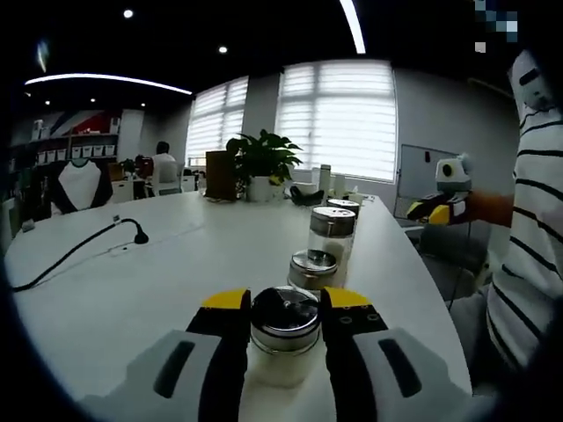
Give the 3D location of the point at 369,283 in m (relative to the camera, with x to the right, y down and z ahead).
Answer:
(0.133, 0.123, 0.265)

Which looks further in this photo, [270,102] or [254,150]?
[270,102]

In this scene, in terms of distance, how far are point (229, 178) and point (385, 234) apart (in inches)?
28.71

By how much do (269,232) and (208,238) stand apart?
162 millimetres

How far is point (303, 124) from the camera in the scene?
2397mm

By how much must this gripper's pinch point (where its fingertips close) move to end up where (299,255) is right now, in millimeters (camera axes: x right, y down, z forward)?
(14, -7, 45)

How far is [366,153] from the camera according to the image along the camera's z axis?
6.882 ft

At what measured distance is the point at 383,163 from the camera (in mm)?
2023

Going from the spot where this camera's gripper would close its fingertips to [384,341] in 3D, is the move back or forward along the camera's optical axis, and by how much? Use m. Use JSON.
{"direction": "back", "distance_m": 0.077}

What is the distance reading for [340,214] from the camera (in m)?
0.20

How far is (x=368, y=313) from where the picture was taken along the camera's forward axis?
6.9 cm

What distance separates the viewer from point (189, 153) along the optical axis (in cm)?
359.9

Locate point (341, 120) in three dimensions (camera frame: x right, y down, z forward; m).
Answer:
(0.707, -1.159, 2.153)

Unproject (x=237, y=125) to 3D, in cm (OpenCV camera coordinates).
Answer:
(-88.9, -146.4, 293.6)

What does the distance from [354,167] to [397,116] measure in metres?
0.91

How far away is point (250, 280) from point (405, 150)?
80.19 inches

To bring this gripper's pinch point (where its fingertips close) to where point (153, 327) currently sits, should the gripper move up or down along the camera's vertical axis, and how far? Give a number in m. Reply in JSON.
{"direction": "down", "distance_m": 0.080}

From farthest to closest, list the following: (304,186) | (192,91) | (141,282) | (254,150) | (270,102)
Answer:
(192,91) > (270,102) > (304,186) > (254,150) > (141,282)

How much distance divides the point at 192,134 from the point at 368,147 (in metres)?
3.55

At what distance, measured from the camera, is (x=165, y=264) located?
26.0cm

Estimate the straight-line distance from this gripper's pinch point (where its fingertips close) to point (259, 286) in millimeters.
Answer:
145

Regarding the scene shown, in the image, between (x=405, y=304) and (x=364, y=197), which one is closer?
(x=405, y=304)

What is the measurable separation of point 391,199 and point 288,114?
1850 mm

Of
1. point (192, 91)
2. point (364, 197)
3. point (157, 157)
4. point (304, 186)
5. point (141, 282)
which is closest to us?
point (141, 282)

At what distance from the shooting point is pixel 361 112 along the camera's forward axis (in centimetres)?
201.7

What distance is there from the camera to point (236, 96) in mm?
2865

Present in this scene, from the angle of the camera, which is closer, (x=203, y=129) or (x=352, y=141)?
(x=352, y=141)
